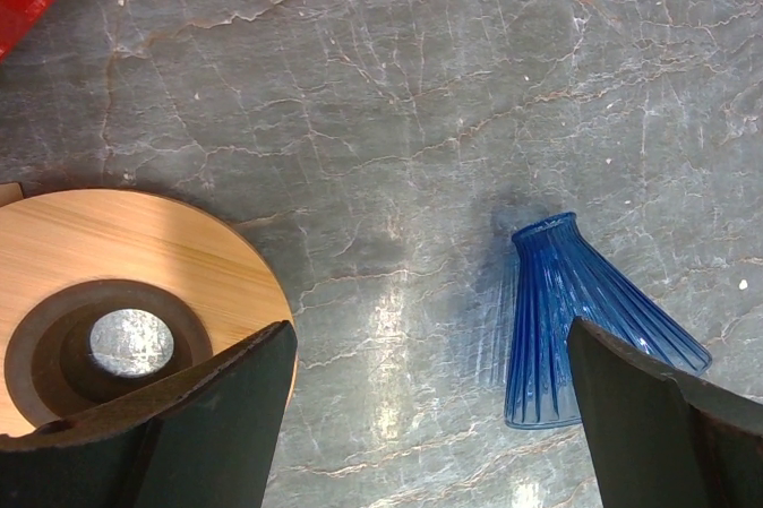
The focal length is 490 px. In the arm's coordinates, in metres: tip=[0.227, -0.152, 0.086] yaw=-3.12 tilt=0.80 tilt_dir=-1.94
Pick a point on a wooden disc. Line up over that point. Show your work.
Wooden disc: at (61, 240)
Where the gripper would land: (370, 290)
Error right in the picture ≈ -0.106 m
Error up in the picture ≈ 0.027 m
Picture right, in the arm's axes = (cos(yaw), sin(yaw)) = (cos(-3.12), sin(-3.12)) = (-1.000, -0.022)
Picture up, in the arm's axes = (-sin(yaw), cos(yaw)) = (0.022, -1.000)
Move = error right * picture right + error up * picture up = -0.106 * (-1.000, -0.022) + 0.027 * (0.022, -1.000) = (0.107, -0.025) m
Goal = tip + move = (0.227, -0.152) + (0.107, -0.025) = (0.334, -0.177) m
Distance to move = sqrt(0.107^2 + (-0.025)^2) = 0.110 m
Lined up already (within 0.02 m)? 0.110 >= 0.02, so no
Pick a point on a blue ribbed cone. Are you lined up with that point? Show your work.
Blue ribbed cone: at (572, 285)
Where the gripper would land: (370, 290)
Error right in the picture ≈ 0.080 m
Error up in the picture ≈ 0.002 m
Picture right, in the arm's axes = (cos(yaw), sin(yaw)) = (cos(-3.12), sin(-3.12)) = (-1.000, -0.022)
Picture up, in the arm's axes = (-sin(yaw), cos(yaw)) = (0.022, -1.000)
Move = error right * picture right + error up * picture up = 0.080 * (-1.000, -0.022) + 0.002 * (0.022, -1.000) = (-0.080, -0.004) m
Goal = tip + move = (0.227, -0.152) + (-0.080, -0.004) = (0.147, -0.156) m
Distance to move = sqrt((-0.080)^2 + (-0.004)^2) = 0.080 m
Lined up (within 0.02 m)? 0.080 >= 0.02, so no
